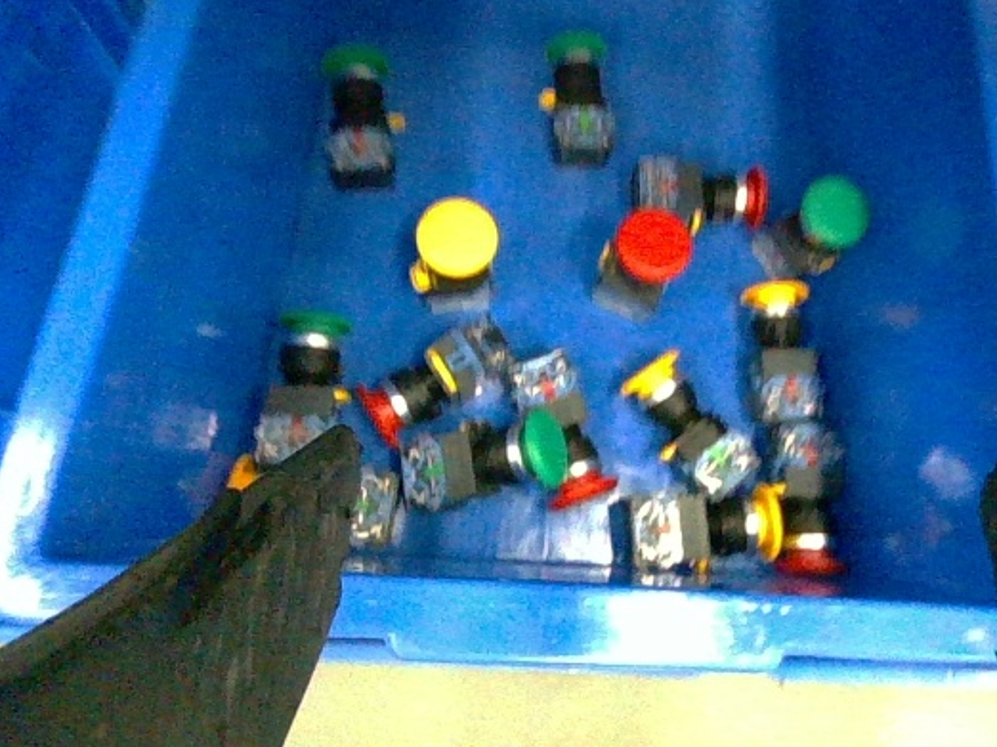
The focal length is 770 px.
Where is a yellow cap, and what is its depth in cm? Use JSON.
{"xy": [455, 232], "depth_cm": 36.5}
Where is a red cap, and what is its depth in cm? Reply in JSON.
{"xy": [654, 239], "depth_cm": 37.5}
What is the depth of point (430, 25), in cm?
49.0
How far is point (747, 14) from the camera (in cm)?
53.6
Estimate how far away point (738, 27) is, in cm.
53.0
